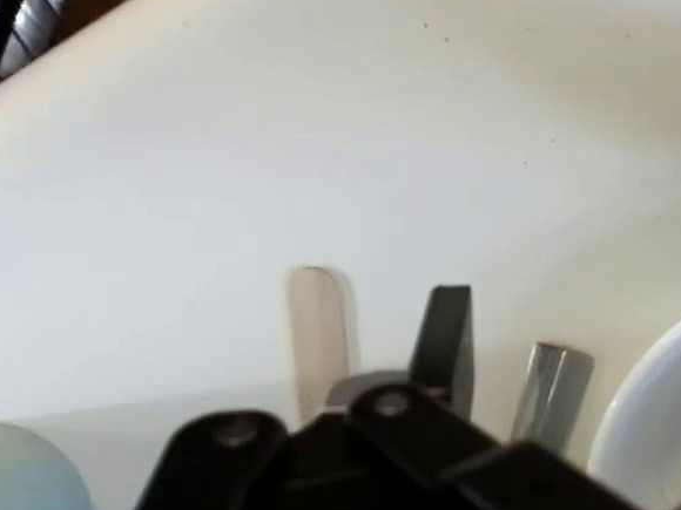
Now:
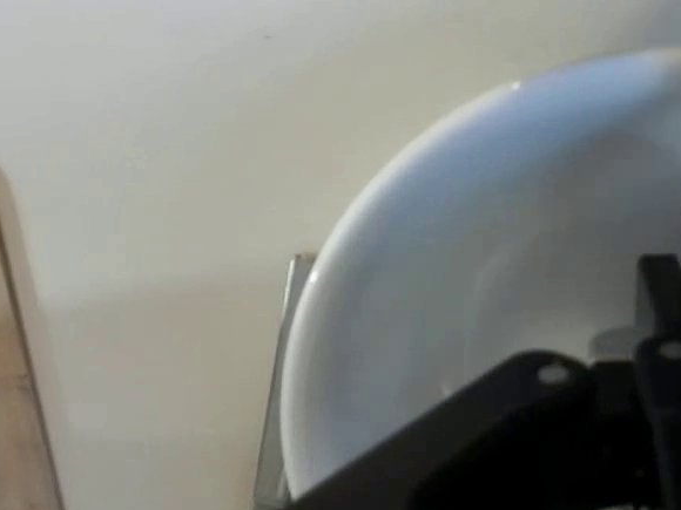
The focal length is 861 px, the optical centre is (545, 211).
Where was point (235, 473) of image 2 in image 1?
hidden
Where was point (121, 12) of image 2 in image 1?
[443, 178]
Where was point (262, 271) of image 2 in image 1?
[514, 348]
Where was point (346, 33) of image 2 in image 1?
[587, 198]
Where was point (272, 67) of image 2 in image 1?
[537, 217]
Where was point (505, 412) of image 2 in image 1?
on the gripper
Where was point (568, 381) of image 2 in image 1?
on the gripper
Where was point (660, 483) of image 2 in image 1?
on the gripper
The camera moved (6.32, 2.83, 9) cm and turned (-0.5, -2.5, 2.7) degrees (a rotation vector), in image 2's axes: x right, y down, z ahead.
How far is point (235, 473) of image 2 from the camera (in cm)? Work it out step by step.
Same point in image 1: hidden, so can't triangulate
Depth ~ 18.9 cm
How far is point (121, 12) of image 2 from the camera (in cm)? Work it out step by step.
Same point in image 1: (443, 178)
Lens distortion: small
Without the rotation = (443, 178) rotated by (0.5, 2.5, -2.7) degrees = (479, 175)
Disparity in x = 479 - 121 = 358 px
Pixels from centre = 479 - 545 = -66 px
Depth = (focal length * move right - pixels from centre * move ahead) / disparity = (861 * 6.32 - (-66) * 9) / 358 = (5441.52 - (-594)) / 358 = 6035.52 / 358 = 16.9 cm
